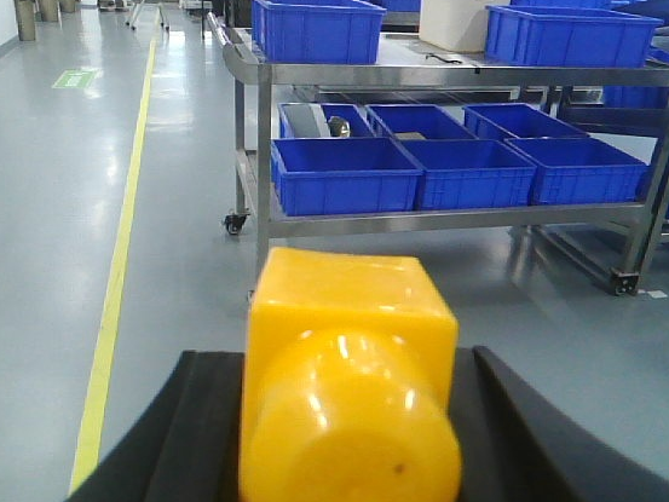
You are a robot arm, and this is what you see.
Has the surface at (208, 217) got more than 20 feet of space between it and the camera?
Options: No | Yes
No
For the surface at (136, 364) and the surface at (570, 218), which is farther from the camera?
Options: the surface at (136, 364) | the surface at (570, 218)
the surface at (570, 218)
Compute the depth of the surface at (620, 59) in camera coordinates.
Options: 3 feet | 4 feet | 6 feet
6 feet
